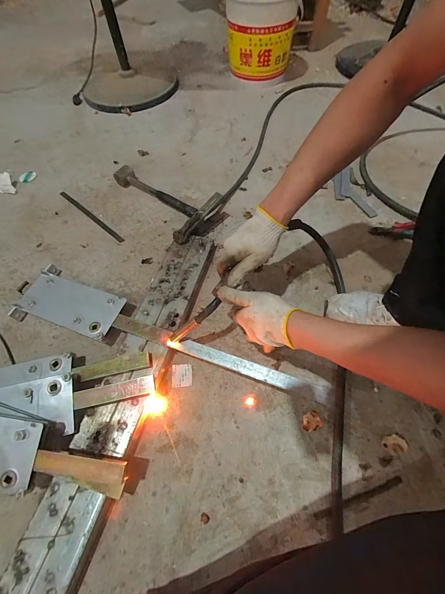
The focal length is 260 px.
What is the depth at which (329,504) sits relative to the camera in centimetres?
42.2

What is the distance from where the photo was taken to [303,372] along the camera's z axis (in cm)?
52.7

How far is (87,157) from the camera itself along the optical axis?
0.87 m

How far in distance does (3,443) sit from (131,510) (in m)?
0.23

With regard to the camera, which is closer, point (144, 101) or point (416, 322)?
point (416, 322)

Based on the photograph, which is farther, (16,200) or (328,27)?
(328,27)

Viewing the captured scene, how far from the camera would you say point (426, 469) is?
434 millimetres

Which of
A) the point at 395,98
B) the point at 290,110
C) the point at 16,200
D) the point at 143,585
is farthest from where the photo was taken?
the point at 290,110

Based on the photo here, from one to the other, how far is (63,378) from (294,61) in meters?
1.57

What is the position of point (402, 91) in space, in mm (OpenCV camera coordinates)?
(231, -263, 337)

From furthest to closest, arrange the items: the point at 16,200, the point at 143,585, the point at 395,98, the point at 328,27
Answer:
the point at 328,27
the point at 16,200
the point at 143,585
the point at 395,98

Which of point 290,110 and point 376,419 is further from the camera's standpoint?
point 290,110

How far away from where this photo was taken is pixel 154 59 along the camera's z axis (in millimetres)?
1152

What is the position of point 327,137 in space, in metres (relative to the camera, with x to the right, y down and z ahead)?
(0.155, -0.234, 0.387)

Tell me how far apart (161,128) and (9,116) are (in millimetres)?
598

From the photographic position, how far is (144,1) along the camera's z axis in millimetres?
1563

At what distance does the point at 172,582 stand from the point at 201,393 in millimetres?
266

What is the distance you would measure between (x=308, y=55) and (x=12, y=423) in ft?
5.63

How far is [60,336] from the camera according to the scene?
1.898 feet

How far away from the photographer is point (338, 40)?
127.8 centimetres

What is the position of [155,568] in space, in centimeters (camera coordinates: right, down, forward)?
(-10.1, 40.8, 39.6)

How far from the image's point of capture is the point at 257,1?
0.83 metres

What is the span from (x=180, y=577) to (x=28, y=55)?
1.90 m
